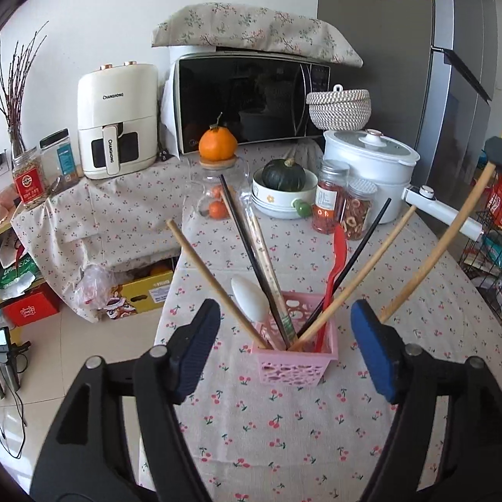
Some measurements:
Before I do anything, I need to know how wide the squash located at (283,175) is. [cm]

9.7 centimetres.

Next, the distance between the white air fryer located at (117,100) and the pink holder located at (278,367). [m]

0.612 metres.

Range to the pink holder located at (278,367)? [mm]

211 millimetres.

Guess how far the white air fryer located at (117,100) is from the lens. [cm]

37.1 centimetres.

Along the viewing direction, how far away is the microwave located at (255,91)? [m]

0.514 metres.

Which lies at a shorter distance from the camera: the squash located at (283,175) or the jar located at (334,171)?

The jar.

